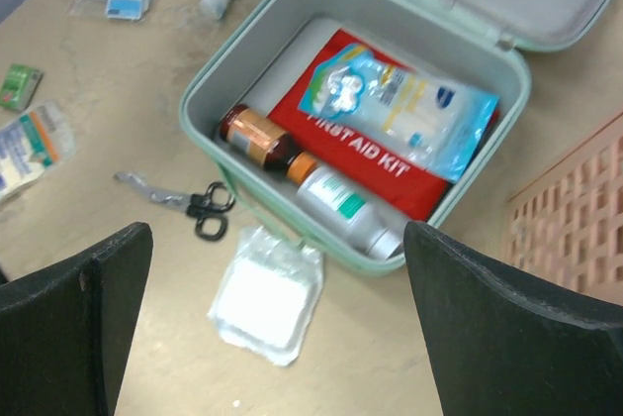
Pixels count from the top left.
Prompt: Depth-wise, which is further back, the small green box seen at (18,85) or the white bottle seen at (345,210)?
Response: the small green box

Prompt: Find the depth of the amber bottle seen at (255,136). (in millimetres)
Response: 413 millimetres

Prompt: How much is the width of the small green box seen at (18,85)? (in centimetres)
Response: 4.0 centimetres

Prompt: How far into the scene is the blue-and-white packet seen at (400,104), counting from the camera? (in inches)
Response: 16.2 inches

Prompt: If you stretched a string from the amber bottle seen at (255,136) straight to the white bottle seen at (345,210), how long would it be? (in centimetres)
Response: 11.2 centimetres

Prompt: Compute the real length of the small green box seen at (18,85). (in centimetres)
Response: 6.0 centimetres

